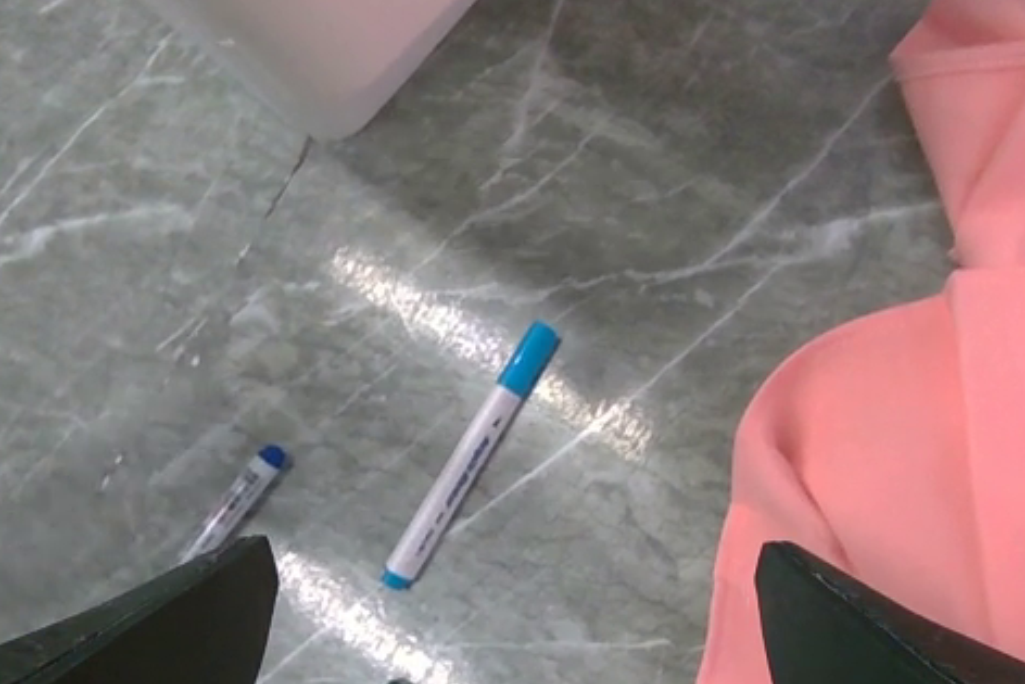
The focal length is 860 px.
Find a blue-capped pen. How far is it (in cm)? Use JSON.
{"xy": [539, 339], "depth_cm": 34.6}
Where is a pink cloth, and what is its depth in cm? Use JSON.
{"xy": [993, 448], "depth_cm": 25.9}
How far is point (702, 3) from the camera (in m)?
0.358
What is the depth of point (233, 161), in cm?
40.6
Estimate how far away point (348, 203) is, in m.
0.386
